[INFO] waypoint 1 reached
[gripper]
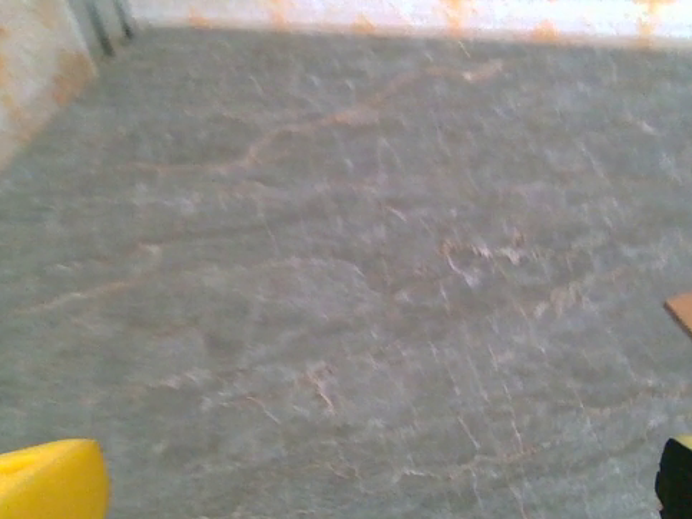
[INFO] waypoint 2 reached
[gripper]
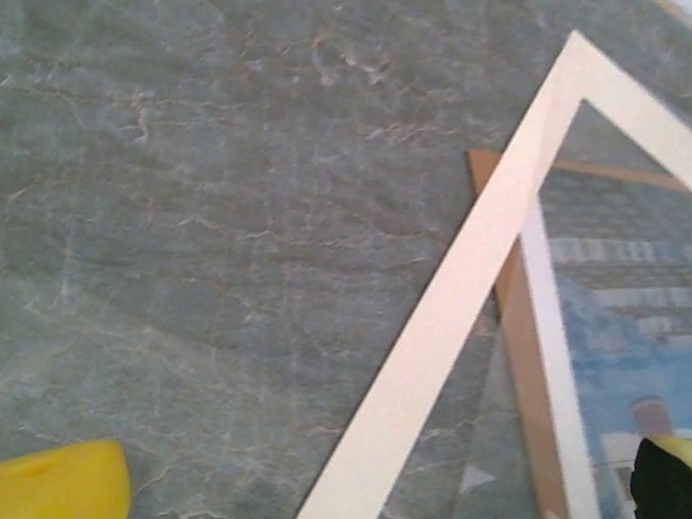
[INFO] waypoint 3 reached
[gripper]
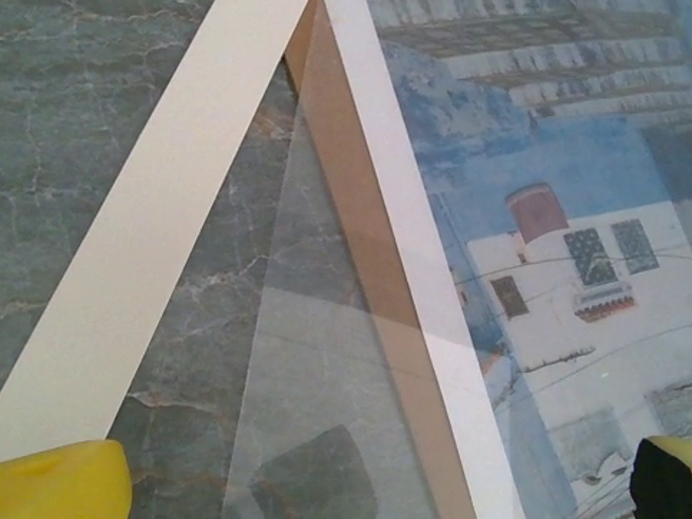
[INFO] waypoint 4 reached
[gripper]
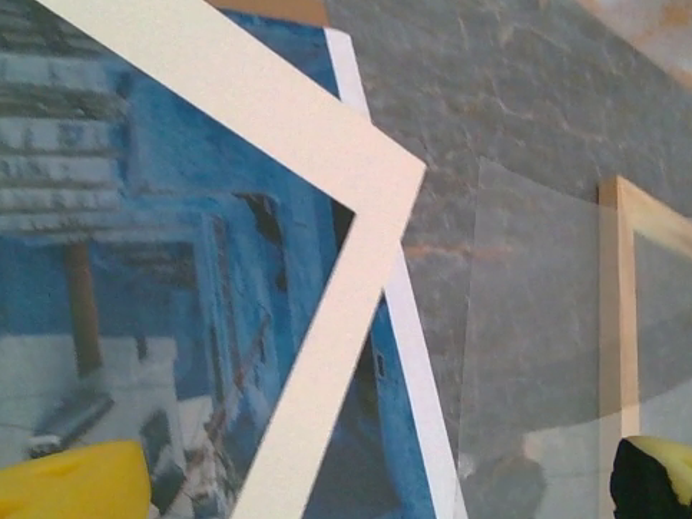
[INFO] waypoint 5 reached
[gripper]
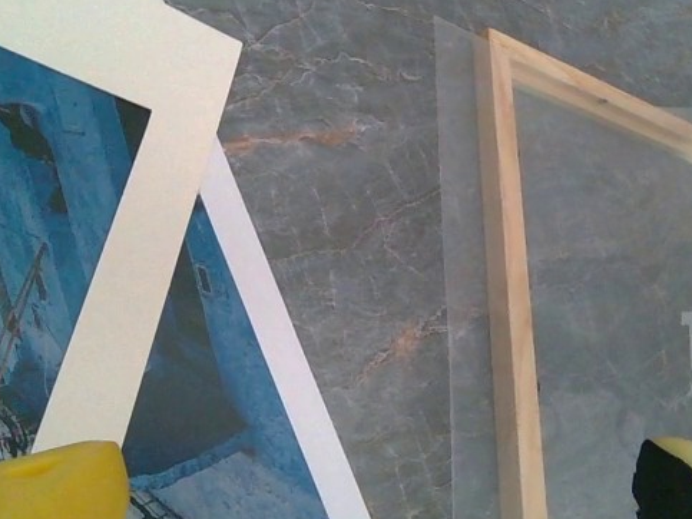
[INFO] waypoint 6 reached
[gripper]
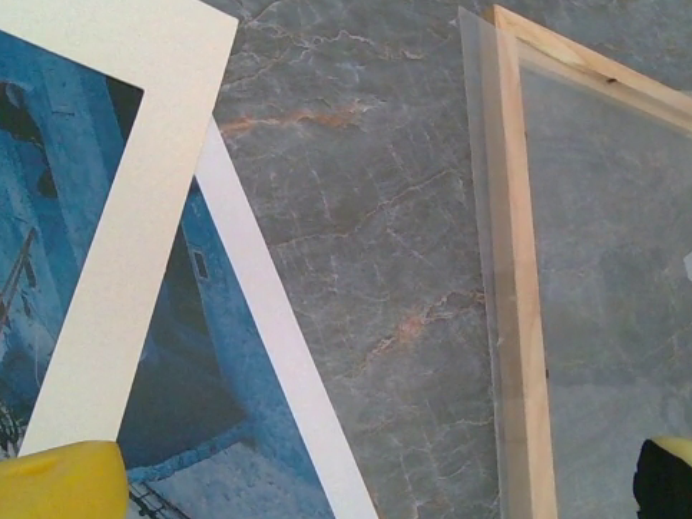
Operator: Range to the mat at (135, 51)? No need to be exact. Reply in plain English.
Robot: Around 0.22 m.
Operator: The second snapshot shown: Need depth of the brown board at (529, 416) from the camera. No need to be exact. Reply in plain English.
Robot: 0.23 m from the camera.
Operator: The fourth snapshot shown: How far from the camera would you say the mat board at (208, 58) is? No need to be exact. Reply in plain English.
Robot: I'd estimate 0.24 m.
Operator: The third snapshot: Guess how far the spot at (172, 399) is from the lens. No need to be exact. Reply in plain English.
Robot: The camera is 0.14 m from the spot at (172, 399).
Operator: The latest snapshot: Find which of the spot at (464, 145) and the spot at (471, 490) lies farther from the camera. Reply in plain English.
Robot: The spot at (464, 145) lies farther out.
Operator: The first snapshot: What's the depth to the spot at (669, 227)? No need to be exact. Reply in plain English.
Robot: Its depth is about 0.27 m.
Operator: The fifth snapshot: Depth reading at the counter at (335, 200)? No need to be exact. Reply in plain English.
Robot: 0.25 m or so.
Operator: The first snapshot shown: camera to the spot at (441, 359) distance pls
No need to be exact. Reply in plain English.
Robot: The spot at (441, 359) sits about 0.22 m away.
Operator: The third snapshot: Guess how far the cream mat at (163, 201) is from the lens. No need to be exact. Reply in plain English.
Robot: It's about 0.15 m away.
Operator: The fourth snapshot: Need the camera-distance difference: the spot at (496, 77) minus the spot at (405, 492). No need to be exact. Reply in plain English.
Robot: 0.12 m, approximately.
